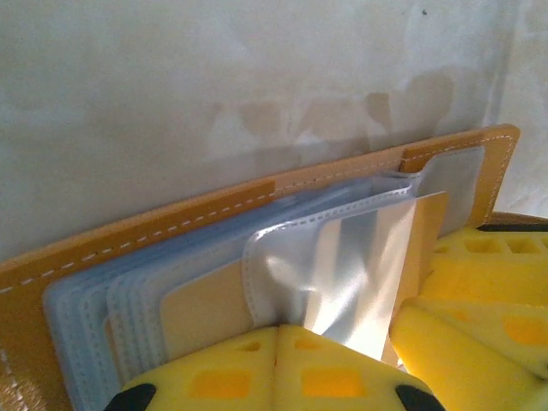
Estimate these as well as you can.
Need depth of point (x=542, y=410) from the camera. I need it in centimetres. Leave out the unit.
7.8

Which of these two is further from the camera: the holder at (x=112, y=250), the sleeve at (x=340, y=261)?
sleeve

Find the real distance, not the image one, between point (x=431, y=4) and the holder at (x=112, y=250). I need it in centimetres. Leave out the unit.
9.5

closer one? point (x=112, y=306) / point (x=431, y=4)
point (x=112, y=306)

